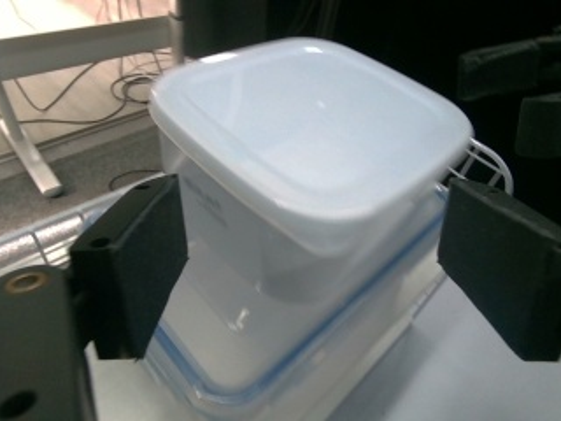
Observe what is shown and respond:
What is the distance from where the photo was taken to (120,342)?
0.076 metres

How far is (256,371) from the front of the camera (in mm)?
149

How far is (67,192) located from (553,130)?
1512 mm

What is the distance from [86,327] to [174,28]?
72.71 inches

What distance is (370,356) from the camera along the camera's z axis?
16.73 inches

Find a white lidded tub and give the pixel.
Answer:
(311, 141)

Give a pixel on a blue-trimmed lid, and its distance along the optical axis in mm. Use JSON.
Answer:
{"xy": [283, 381], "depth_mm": 153}

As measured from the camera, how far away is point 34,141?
153.0 cm

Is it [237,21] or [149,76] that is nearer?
[237,21]

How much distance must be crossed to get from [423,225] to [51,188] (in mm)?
1419

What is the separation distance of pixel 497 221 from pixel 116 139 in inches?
68.90

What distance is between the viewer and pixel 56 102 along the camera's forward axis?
5.642 ft

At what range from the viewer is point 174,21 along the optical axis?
64.81 inches

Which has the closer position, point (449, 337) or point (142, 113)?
point (449, 337)

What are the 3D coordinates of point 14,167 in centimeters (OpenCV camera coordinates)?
(-98.4, -16.0, 142.1)

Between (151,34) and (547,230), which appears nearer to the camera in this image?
(547,230)

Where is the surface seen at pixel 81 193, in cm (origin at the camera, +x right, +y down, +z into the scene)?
(-72.3, -6.1, 139.5)

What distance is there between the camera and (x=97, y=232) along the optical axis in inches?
2.97

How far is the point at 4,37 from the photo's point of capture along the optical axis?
4.216ft
